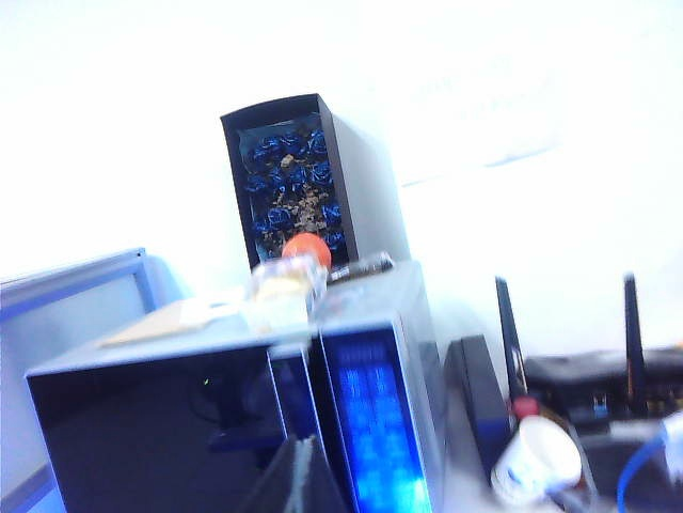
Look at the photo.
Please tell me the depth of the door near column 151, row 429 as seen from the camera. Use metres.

About 0.545 m

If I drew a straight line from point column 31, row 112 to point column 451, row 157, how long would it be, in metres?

About 0.980 m

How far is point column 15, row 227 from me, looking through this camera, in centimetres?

About 119.8 cm

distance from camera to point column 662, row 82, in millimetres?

About 806 mm

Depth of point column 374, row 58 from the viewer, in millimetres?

About 849 mm

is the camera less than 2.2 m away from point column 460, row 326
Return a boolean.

True

